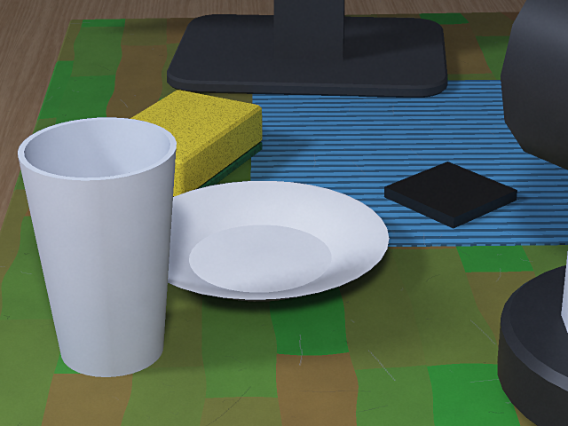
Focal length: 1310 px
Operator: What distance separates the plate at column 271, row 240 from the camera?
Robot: 78.2 cm
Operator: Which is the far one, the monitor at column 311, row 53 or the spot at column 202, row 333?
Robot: the monitor at column 311, row 53
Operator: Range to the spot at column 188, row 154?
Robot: 82.3 cm
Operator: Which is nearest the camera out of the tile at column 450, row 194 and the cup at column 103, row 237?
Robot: the cup
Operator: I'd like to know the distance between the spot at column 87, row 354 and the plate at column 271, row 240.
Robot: 16.6 cm
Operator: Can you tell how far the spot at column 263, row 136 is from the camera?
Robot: 93.4 cm
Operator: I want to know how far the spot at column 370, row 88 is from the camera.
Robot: 99.7 cm
